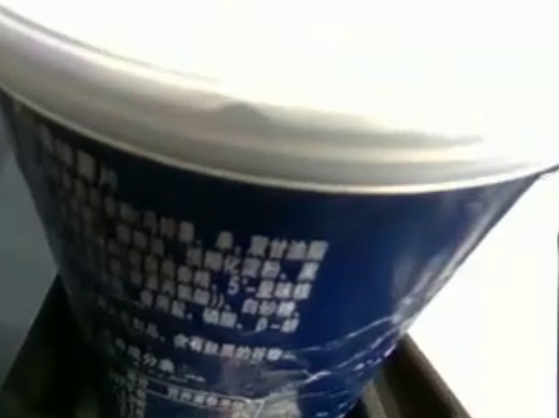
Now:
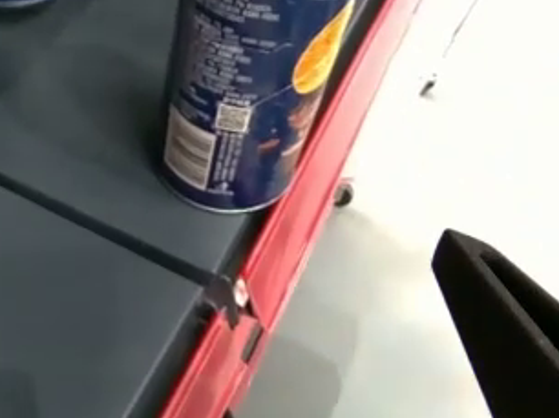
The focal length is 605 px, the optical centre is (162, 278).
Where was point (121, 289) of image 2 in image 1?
out of view
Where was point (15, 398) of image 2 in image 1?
out of view
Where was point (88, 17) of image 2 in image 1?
out of view
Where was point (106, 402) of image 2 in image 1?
out of view
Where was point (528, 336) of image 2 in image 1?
on the gripper
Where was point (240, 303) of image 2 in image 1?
out of view
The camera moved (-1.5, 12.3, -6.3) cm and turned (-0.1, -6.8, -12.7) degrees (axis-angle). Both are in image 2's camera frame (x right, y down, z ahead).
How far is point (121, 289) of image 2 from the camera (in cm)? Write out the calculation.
Same point in image 1: out of view, so can't triangulate
Estimated depth: about 24.9 cm
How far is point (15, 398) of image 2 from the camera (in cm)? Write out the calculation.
Same point in image 1: out of view, so can't triangulate
Estimated depth: about 22.1 cm
